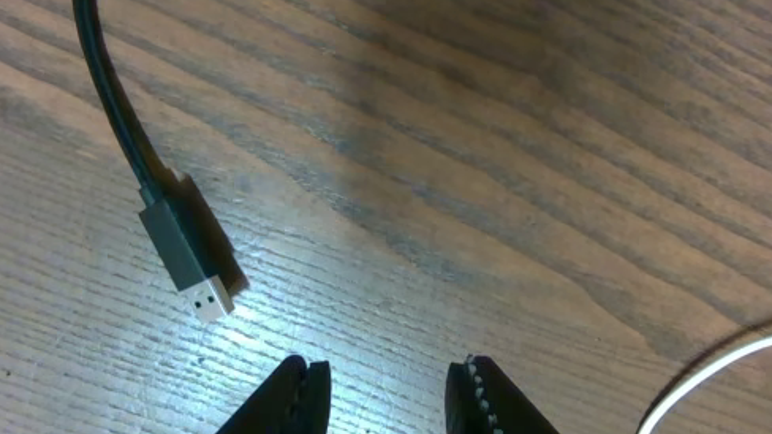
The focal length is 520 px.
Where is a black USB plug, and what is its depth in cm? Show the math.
Pixel: (187, 235)
Endpoints: (164, 191), (227, 312)
Size in pixels = √((227 − 164)² + (312 − 191)²) = 136 px
Actual size ≈ 4.2 cm
Depth = focal length × actual size / size in pixels = 520 × 4.2 / 136 = 16.1 cm
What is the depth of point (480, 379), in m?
0.09
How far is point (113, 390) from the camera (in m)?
0.17
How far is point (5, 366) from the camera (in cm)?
16.7
